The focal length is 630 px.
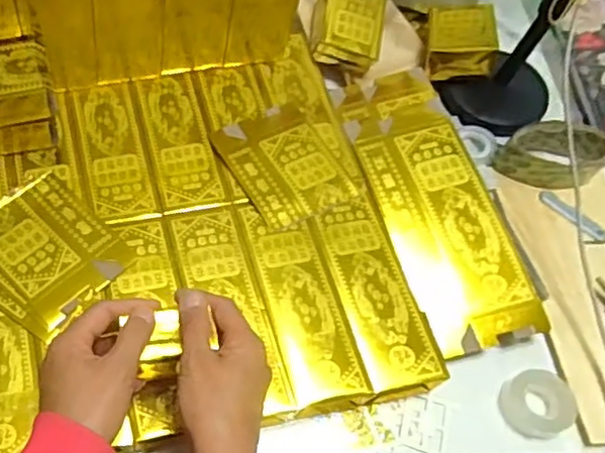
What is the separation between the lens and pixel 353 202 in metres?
0.613

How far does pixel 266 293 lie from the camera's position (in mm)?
544

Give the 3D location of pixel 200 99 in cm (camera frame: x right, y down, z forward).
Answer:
(-10.6, -12.4, 63.7)

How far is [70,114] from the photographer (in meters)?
0.600

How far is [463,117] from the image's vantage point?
0.728 meters

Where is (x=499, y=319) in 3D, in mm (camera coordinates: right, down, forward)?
(162, 85, 604)

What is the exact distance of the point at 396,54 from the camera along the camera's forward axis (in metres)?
0.742

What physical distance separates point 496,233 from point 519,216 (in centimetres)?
6.8

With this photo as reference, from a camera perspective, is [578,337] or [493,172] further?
[493,172]

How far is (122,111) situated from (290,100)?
0.547 ft

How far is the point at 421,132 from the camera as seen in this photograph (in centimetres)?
65.9

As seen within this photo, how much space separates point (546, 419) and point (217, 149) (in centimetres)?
36.6

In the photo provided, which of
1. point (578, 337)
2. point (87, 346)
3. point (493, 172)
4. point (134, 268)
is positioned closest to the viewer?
point (87, 346)

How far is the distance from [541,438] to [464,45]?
388mm

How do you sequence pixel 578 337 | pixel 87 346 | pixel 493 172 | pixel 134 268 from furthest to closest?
pixel 493 172
pixel 578 337
pixel 134 268
pixel 87 346

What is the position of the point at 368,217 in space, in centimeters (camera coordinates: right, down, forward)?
(5.2, -0.5, 60.8)

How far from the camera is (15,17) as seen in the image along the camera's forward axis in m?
0.522

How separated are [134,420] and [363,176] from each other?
0.313 metres

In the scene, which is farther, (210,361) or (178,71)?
(178,71)

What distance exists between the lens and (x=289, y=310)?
0.541 meters

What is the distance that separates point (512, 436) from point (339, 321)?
17.2 centimetres

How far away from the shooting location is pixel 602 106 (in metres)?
1.267

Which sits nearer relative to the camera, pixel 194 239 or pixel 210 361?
pixel 210 361
